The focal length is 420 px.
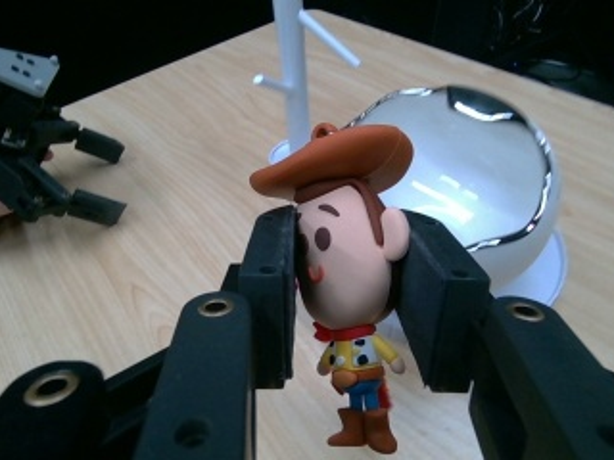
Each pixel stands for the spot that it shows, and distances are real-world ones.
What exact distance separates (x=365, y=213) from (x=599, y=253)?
274 millimetres

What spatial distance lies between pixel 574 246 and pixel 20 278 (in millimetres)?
418

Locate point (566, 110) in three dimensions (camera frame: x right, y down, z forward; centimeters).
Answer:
(26.3, -12.1, 41.6)

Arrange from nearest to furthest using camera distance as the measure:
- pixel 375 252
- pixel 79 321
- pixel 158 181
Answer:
pixel 375 252 < pixel 79 321 < pixel 158 181

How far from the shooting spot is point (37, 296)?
1.016 ft

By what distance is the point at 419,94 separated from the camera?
0.848ft

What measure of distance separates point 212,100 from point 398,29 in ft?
3.95

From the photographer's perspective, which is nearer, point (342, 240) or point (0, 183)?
point (342, 240)

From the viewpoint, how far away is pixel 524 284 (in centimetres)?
26.4

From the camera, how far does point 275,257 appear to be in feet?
0.26

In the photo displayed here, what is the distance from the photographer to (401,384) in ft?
0.79

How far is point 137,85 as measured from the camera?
0.53 metres

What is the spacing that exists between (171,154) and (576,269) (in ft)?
1.20

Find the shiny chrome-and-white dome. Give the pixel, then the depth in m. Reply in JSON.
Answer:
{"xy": [471, 181], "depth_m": 0.275}

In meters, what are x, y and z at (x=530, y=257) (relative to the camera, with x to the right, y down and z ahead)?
(0.115, 0.014, 0.212)

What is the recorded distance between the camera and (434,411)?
0.749 ft

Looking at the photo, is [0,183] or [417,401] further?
[0,183]

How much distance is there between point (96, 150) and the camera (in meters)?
0.40
